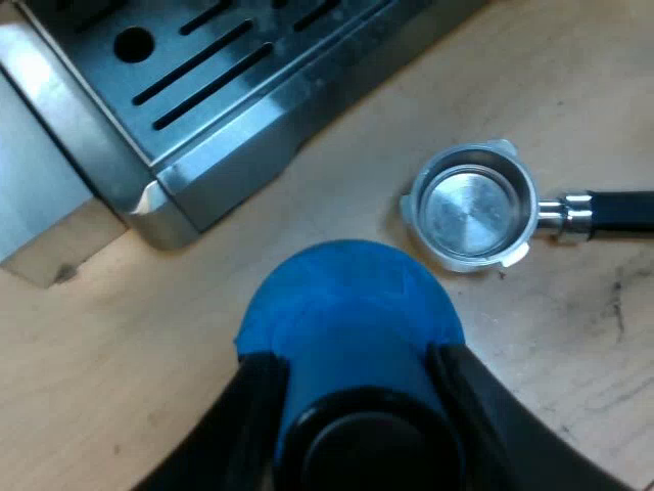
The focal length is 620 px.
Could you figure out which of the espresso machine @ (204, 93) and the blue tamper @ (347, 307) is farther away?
The espresso machine
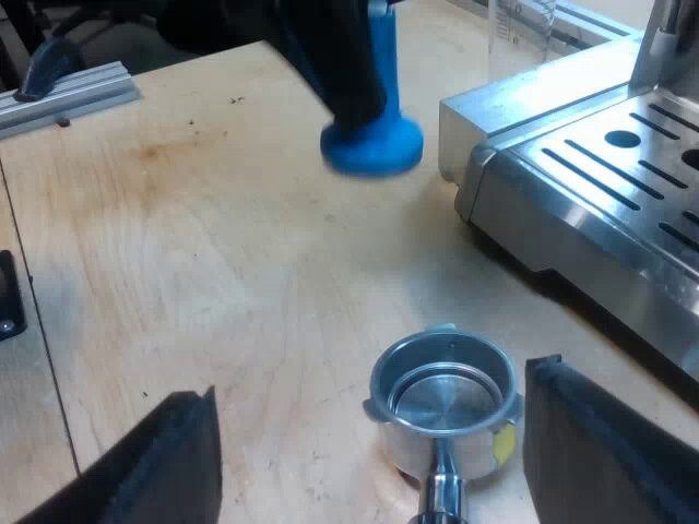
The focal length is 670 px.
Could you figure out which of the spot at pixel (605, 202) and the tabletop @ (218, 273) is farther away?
The tabletop @ (218, 273)
